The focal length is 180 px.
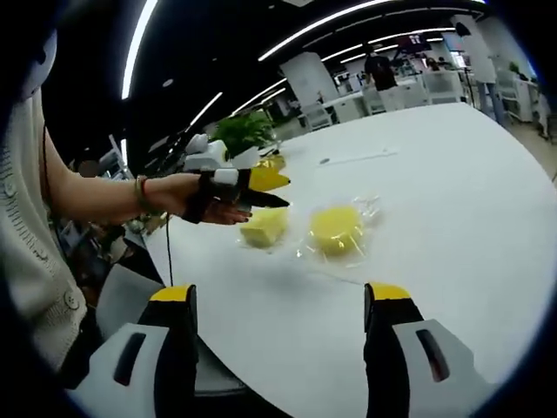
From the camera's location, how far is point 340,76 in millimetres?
4444

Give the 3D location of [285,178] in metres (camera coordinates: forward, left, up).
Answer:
(0.233, -0.007, 0.036)

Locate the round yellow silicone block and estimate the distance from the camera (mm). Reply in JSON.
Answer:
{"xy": [337, 230], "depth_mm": 254}

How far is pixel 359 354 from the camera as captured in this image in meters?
0.128

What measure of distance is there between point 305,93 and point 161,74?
13.201 feet

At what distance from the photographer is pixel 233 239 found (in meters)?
0.465

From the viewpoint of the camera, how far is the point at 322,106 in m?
2.966

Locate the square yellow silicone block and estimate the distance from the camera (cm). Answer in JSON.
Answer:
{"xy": [263, 227], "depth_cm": 35.4}

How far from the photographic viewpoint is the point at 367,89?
2.304 metres

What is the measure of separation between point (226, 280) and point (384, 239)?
0.295 meters

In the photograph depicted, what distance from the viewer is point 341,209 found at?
282 millimetres

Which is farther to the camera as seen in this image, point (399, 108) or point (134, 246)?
point (399, 108)

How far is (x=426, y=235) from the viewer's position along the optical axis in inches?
7.69

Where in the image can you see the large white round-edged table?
(452, 218)

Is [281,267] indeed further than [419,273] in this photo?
Yes

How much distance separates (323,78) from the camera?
4.456m

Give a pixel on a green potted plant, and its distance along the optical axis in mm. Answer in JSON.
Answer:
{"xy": [239, 135], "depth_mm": 809}

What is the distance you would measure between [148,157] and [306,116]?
4.793 meters

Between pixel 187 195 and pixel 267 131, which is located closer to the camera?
pixel 187 195

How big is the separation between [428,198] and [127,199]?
513 millimetres

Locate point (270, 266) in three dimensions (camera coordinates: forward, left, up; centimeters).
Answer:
(31.4, 1.6, -10.8)
